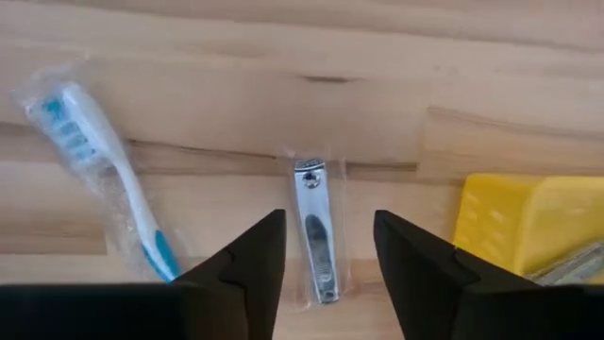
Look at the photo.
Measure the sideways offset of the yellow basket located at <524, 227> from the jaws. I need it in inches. Right: 2.4 in
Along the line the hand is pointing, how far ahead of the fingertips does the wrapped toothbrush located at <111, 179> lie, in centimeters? 3.3 cm
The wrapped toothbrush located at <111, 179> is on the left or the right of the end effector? Left
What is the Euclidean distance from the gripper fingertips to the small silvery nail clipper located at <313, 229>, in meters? 0.038 m
